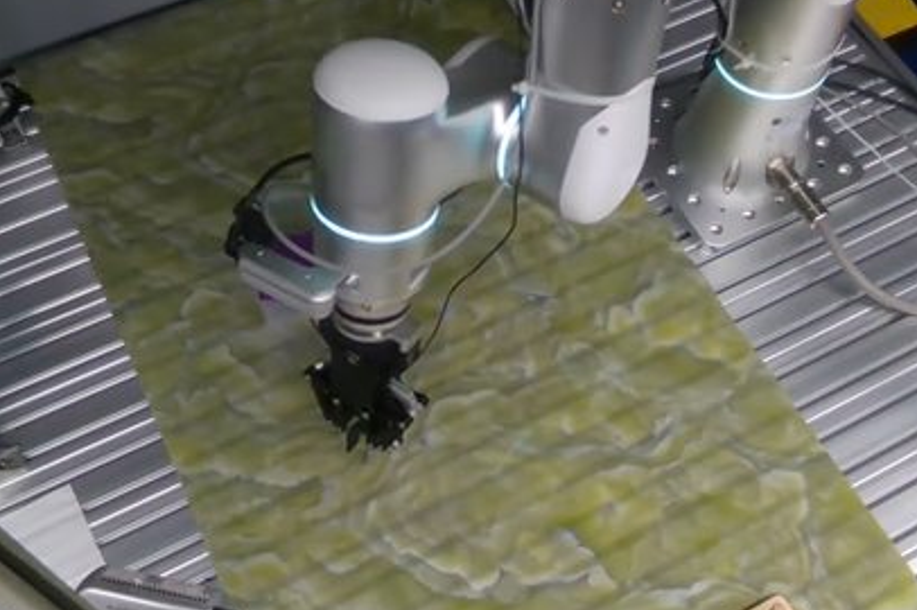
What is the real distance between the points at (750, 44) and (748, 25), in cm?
2.0
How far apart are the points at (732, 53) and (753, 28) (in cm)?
4.7
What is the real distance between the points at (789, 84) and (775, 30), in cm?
7.6
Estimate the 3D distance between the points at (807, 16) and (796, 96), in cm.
11.4
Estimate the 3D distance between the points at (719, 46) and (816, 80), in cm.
10.6
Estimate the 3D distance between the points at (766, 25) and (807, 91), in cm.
10.9
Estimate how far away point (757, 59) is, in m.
1.04
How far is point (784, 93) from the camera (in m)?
1.07
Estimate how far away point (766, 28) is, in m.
1.01
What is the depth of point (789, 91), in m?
1.07
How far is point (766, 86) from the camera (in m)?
1.07
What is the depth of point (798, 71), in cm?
104.6
